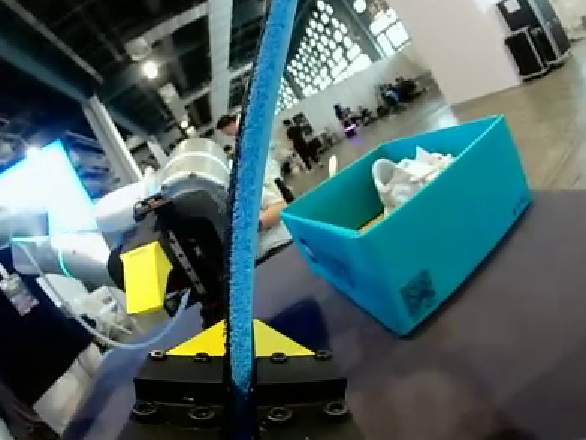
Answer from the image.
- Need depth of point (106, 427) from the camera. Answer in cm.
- About 40.3 cm.
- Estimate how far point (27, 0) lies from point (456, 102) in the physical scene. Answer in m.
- Somewhere around 7.824 m.
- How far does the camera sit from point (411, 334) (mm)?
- I'd estimate 332 mm.
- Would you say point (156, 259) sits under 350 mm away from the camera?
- yes
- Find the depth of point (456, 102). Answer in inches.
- Depth: 207.0 in.
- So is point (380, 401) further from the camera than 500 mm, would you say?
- no
